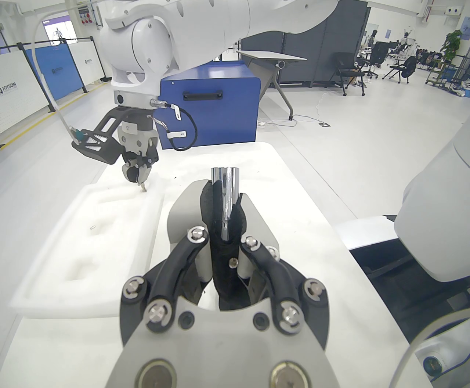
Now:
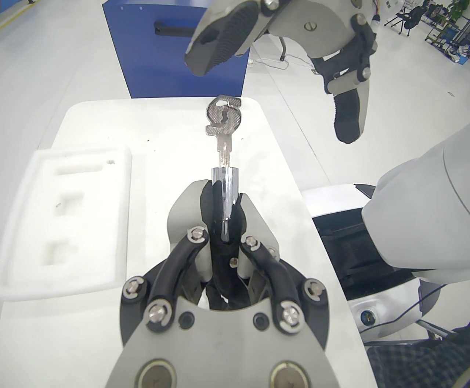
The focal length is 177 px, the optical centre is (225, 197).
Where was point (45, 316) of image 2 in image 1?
[58, 334]
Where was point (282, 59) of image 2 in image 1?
[290, 119]
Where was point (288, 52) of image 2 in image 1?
[295, 113]
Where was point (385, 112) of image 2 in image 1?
[401, 150]
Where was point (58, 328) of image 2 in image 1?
[69, 348]
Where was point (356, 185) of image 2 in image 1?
[387, 216]
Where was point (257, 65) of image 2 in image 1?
[269, 126]
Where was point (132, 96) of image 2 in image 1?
[163, 148]
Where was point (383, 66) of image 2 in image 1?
[389, 111]
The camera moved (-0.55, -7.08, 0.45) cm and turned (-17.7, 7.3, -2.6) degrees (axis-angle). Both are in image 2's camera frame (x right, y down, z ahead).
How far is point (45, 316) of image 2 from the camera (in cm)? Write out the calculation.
In image 1: (58, 334)
Lens distortion: too large to triangulate
Estimated depth ≈ 24.8 cm
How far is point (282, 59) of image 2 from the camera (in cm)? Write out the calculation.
In image 1: (290, 119)
Lens distortion: too large to triangulate
Estimated depth ≈ 211.5 cm
